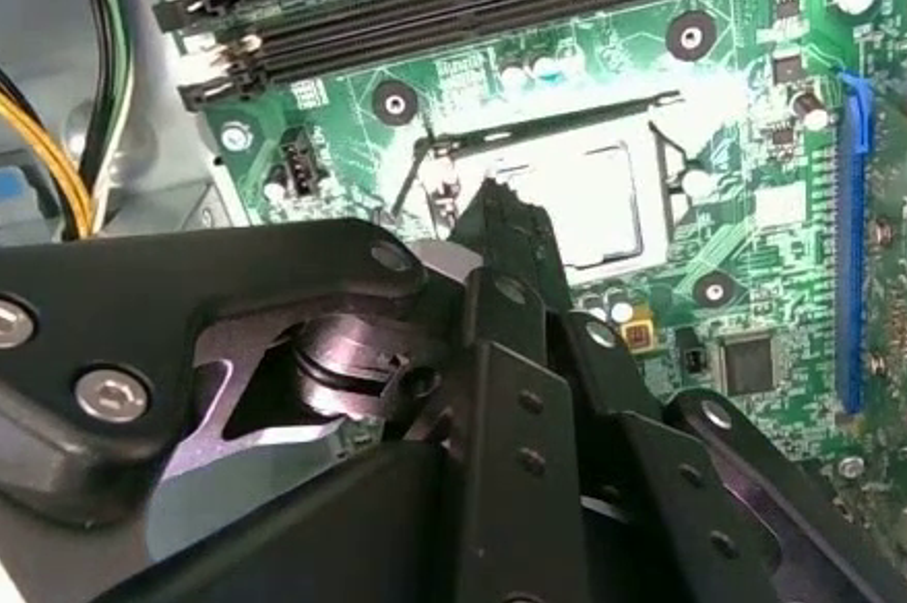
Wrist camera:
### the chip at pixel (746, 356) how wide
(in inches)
0.6 inches

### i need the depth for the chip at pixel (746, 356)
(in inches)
9.8 inches

